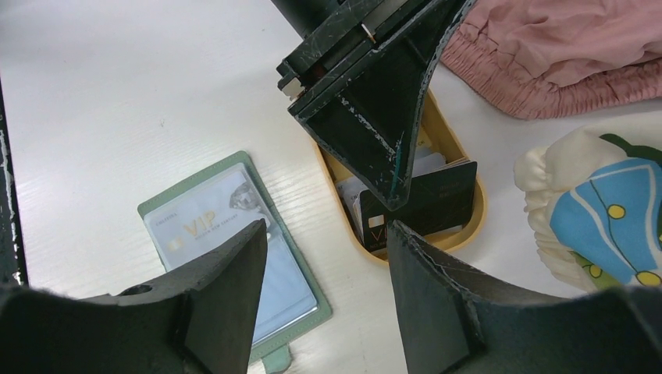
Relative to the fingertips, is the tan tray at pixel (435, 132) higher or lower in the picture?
Higher
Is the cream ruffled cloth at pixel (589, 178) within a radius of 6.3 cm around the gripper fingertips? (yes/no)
No
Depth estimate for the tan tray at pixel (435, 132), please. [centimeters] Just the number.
27.6
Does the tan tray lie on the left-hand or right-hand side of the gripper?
right
